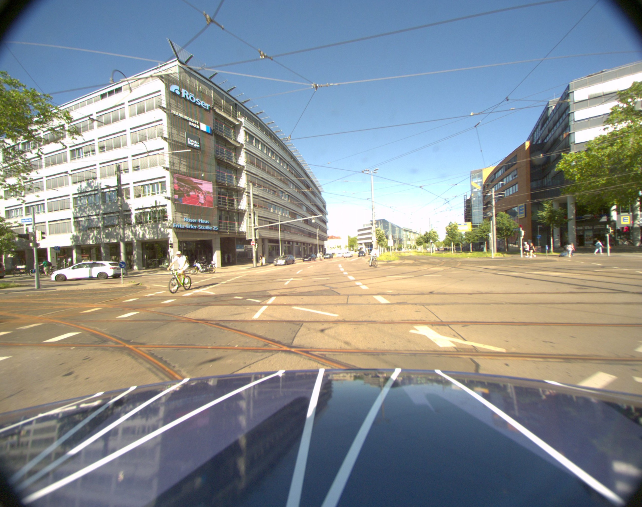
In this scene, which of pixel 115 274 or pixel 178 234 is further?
pixel 178 234

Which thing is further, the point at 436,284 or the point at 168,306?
the point at 436,284

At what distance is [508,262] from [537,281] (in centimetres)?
1189

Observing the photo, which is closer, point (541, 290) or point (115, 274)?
point (541, 290)

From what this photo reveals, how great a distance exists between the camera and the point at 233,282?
44.4ft

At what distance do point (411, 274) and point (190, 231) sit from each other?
25514 mm

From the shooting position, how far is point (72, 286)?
13.9 meters

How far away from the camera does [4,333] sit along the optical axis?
214 inches

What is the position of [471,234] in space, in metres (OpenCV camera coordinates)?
(41.27, -5.96, 62.40)

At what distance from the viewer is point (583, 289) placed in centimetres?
811

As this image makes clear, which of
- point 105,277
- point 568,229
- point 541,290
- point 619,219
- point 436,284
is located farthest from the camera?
point 619,219

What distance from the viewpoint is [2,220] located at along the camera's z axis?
31.8 meters

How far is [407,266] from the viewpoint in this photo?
19.8m

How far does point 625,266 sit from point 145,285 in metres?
29.3

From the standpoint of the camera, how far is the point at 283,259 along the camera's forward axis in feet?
106

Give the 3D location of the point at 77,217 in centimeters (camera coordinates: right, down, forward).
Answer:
(-3416, -536, 3153)

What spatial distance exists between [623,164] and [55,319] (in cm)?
4520

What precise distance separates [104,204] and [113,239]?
4.75m

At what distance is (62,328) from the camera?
569 cm

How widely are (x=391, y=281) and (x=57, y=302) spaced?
47.3ft

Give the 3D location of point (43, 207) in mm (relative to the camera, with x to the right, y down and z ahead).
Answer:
(-41713, -7251, 33753)

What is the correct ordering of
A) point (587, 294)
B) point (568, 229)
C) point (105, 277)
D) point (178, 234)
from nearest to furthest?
point (587, 294), point (105, 277), point (178, 234), point (568, 229)

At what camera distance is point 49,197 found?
3292 centimetres
